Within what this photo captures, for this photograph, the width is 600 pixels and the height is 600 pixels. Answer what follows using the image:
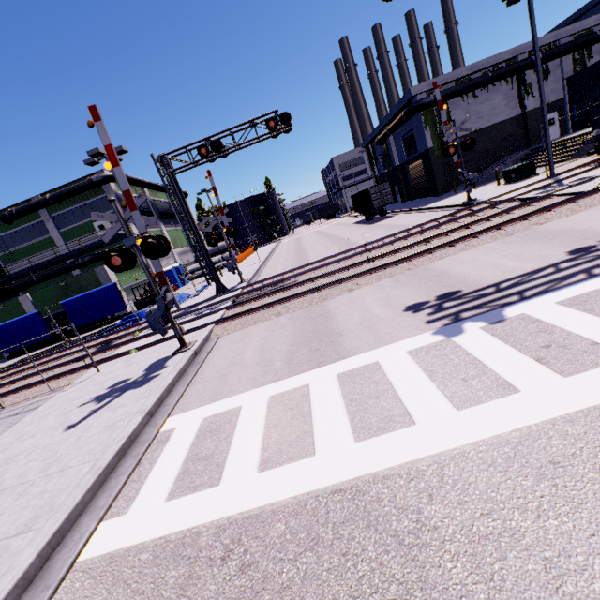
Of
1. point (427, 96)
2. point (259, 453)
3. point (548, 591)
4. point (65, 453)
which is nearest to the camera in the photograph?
point (548, 591)

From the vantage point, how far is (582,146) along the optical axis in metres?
22.0

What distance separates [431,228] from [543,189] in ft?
18.1

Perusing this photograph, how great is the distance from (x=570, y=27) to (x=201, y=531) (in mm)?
45343

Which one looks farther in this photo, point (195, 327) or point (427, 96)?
point (427, 96)

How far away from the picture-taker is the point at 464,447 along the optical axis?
11.1ft

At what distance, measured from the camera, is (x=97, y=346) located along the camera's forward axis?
16.9 metres

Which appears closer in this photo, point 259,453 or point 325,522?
point 325,522

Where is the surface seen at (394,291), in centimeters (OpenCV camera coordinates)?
(289, -27, 920)

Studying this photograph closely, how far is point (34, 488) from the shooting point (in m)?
5.19

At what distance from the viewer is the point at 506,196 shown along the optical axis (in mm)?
16766

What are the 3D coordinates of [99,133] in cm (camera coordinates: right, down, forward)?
(-568, -472, 852)

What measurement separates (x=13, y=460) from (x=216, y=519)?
6064 millimetres

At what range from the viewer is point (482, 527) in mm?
2607

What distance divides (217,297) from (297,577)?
16.8 m

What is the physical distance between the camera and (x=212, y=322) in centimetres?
1214

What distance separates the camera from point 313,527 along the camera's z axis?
3125 millimetres

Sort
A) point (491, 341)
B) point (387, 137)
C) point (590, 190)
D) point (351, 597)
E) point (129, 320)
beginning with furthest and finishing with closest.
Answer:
1. point (387, 137)
2. point (129, 320)
3. point (590, 190)
4. point (491, 341)
5. point (351, 597)

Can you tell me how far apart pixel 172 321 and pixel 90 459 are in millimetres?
5000

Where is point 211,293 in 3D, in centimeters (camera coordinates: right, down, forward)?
(-628, -43, 2128)

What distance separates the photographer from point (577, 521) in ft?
7.94

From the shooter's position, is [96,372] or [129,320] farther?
[129,320]

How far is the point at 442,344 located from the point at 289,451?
332 cm
